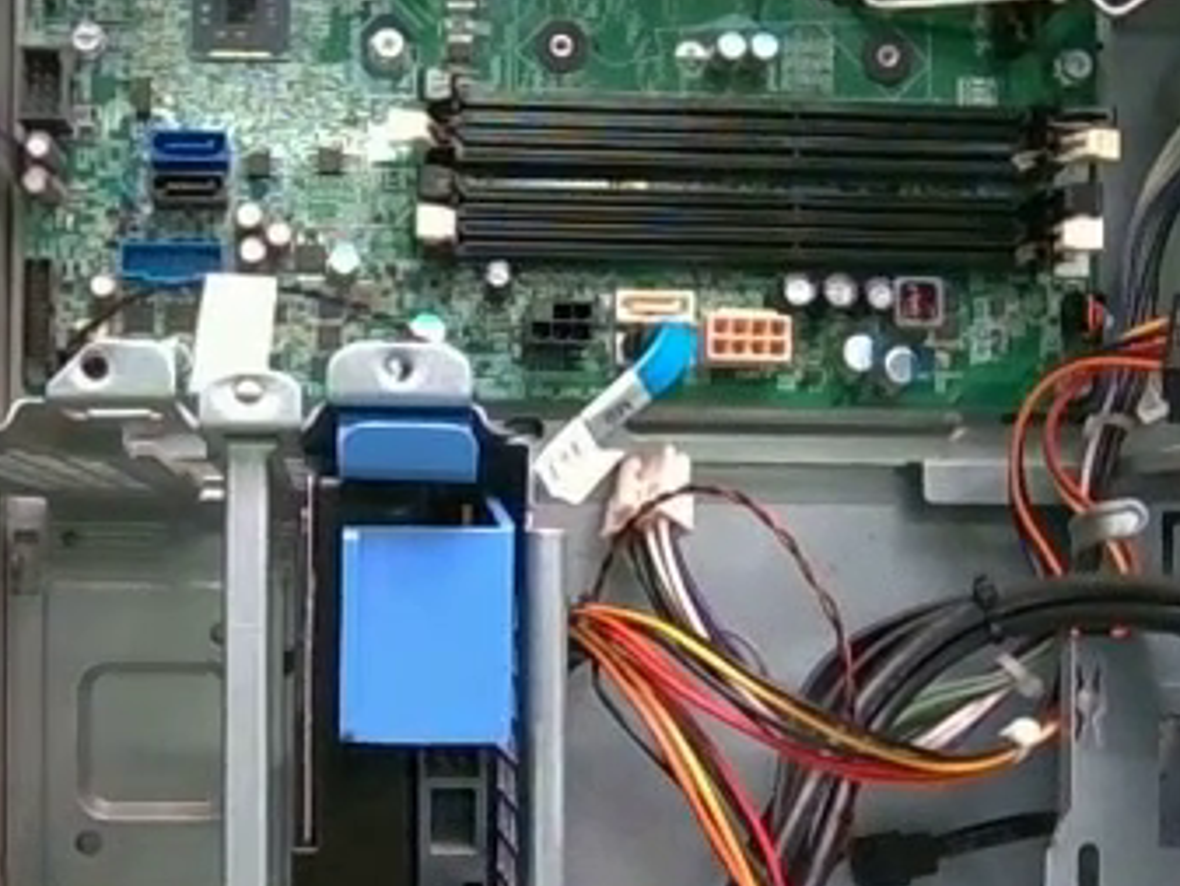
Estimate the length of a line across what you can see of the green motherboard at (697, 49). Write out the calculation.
Real span ~ 24.4 cm
Endpoints: (26, 36), (1094, 58)
Span in pixels = sqrt((1094 - 26)**2 + (58 - 36)**2) = 1068 px
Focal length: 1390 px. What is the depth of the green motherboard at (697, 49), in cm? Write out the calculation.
Depth = focal length * real span / span in pixels = 1390 * 24.4 / 1068 = 31.8 cm
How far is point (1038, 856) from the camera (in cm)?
33.1
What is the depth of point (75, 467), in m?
0.242
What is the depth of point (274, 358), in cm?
31.0
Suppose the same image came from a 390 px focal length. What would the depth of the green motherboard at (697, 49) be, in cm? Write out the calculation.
Depth = focal length * real span / span in pixels = 390 * 24.4 / 1068 = 8.9 cm
